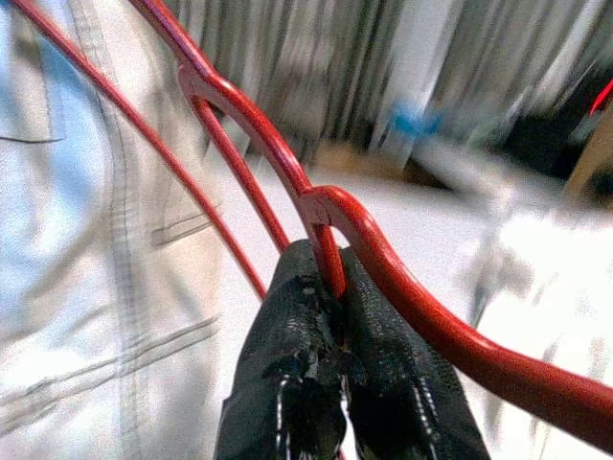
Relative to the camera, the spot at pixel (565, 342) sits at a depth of 36.8 centimeters.
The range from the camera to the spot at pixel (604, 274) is 42.3 centimeters.
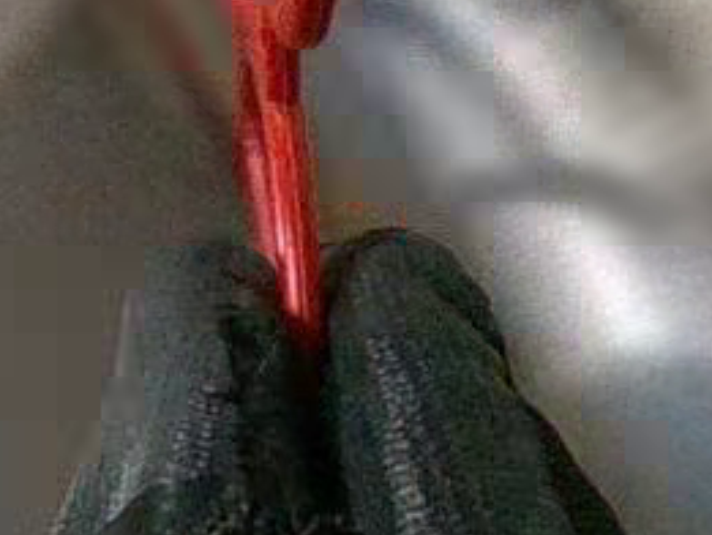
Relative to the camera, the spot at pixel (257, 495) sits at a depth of 6.3 centimeters.
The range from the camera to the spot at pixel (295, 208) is 9.0 centimeters.
